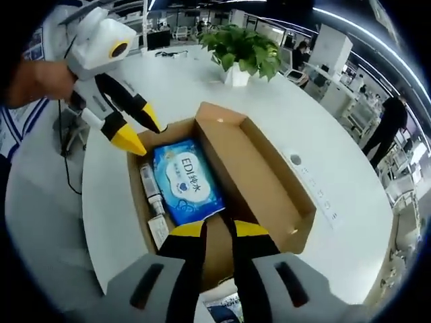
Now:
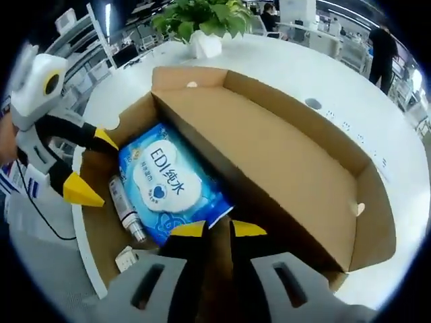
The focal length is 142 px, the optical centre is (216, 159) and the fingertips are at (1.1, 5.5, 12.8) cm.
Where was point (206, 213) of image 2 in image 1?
[209, 207]
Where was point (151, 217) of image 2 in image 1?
[174, 200]
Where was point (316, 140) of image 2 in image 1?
[283, 184]
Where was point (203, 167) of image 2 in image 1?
[214, 179]
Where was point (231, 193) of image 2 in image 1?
[226, 199]
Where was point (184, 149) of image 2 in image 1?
[204, 164]
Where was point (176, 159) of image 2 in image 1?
[198, 169]
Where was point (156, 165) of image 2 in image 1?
[185, 169]
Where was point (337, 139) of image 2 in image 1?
[297, 190]
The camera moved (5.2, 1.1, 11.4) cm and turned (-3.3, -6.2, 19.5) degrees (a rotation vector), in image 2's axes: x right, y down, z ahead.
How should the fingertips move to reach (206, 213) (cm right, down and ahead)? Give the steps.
Match in image 1: (209, 207)
Lens distortion: small
With the camera's turn undone = (209, 207) rotated by (3.3, 6.2, -19.5) degrees = (239, 195)
Shift in x = 239 - 206 = 33 px
Pixels from centre = 239 - 216 = 23 px
Depth = (focal length · move right - pixels from centre · move ahead) / shift = (142 · 5.2 - 23 · 11.4) / 33 = (738.4 - 262.2) / 33 = 476.2 / 33 = 14.4 cm
Right of the camera ≈ -1.1 cm
Down from the camera ≈ 5.8 cm
Offset = (right, down, depth) - fingertips = (-1.1, 5.8, 14.4) - (1.1, 5.5, 12.8) = (-2.2, 0.3, 1.6) cm
Between the fingers? no
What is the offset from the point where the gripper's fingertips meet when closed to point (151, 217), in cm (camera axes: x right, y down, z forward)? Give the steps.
Match in image 1: (174, 200)
Lens distortion: too large to triangulate
Depth by eye ≈ 14.5 cm
Right of the camera ≈ -7.6 cm
Down from the camera ≈ 6.8 cm
Offset = (right, down, depth) - fingertips = (-7.6, 6.8, 14.5) - (1.1, 5.5, 12.8) = (-8.7, 1.3, 1.7) cm
Between the fingers? no
